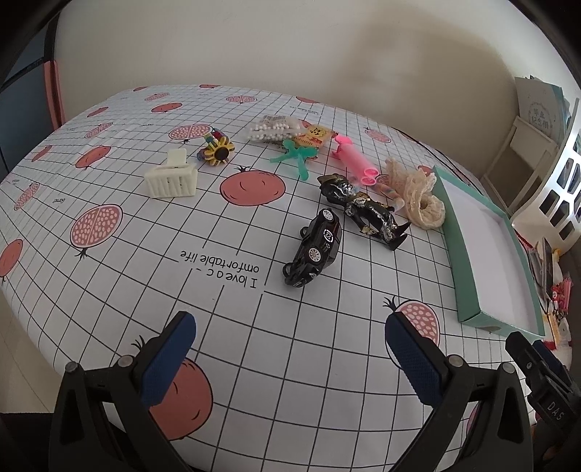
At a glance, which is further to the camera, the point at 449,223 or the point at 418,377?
the point at 449,223

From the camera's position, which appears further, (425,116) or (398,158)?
(425,116)

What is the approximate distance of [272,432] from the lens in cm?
9.6

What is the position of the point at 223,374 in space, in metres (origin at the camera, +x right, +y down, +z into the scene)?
(-0.039, 0.073, 0.113)

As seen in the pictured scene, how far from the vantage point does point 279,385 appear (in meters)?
0.115

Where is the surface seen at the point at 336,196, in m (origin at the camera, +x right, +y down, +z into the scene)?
(0.044, -0.051, 0.207)

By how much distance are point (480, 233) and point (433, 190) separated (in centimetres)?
11.8

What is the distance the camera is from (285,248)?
0.580 ft

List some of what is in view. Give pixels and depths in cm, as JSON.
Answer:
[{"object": "black toy car", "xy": [316, 250], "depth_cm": 14.5}, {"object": "pink toy syringe", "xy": [354, 159], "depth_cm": 23.8}, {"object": "green bow", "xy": [296, 157], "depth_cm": 25.7}, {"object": "white clip", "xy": [170, 176], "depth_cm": 17.5}, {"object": "bead bag", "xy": [274, 131], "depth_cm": 25.6}, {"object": "sunflower toy", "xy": [217, 153], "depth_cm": 21.6}]

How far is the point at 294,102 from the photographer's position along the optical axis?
0.428 metres

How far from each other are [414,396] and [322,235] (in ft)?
0.458

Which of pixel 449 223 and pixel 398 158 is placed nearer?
pixel 449 223

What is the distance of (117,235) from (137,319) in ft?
0.268

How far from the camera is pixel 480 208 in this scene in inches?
12.65

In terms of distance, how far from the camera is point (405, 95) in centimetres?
48.5

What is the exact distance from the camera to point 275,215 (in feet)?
0.646

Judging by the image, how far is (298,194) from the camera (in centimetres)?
22.0

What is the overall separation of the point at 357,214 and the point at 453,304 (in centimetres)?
13.6
